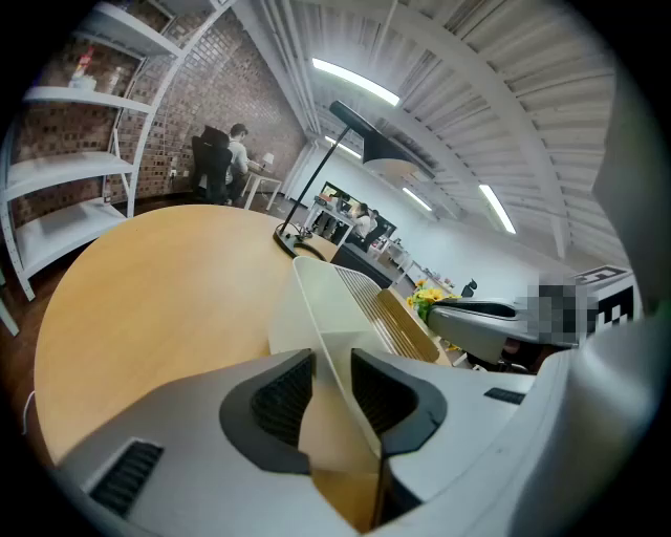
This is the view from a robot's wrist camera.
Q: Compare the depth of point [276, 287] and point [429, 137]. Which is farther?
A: point [429, 137]
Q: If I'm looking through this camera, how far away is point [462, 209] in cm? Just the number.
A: 391.8
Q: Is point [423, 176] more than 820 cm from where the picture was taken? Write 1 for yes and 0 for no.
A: 0
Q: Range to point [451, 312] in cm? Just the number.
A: 12.5
